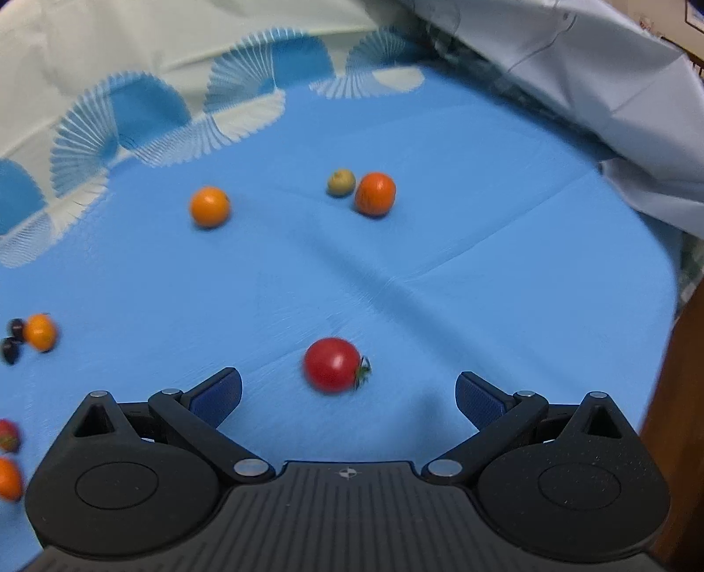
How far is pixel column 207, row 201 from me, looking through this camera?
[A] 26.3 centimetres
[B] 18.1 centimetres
A
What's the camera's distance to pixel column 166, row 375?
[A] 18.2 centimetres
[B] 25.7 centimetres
A
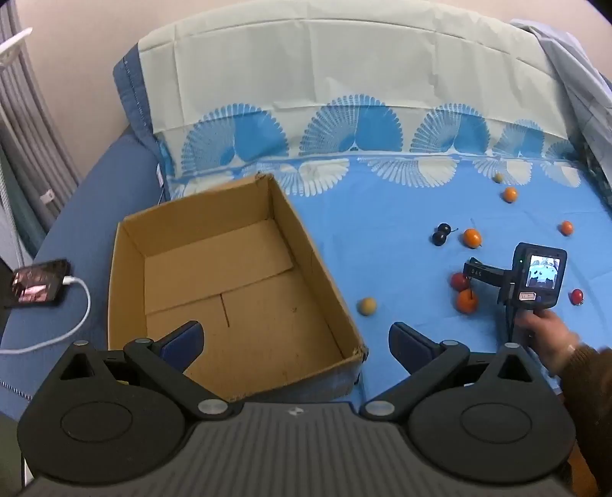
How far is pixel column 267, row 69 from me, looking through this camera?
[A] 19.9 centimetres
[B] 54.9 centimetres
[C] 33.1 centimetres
B
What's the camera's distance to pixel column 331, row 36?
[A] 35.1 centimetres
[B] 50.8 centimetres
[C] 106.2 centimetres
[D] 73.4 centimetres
B
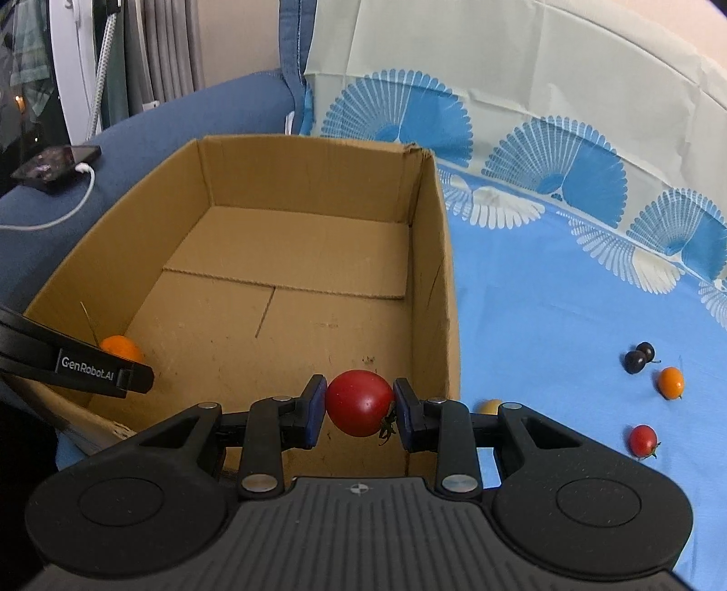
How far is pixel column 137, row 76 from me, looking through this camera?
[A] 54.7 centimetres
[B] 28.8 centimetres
A
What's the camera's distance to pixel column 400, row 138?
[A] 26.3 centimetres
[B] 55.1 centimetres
B
